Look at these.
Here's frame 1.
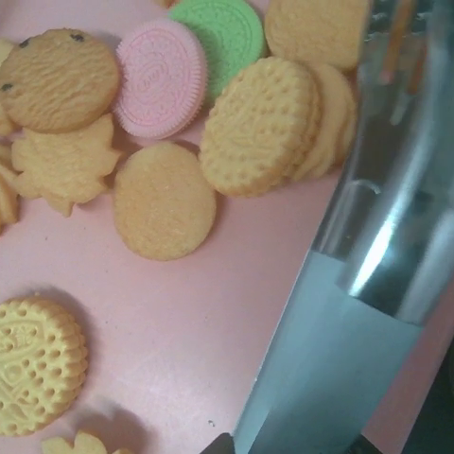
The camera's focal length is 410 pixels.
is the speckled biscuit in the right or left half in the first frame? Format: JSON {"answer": "left"}
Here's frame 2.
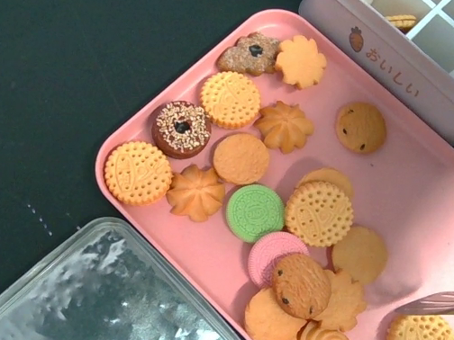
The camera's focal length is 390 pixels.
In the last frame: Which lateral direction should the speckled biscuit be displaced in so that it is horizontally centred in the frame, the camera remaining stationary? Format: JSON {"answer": "left"}
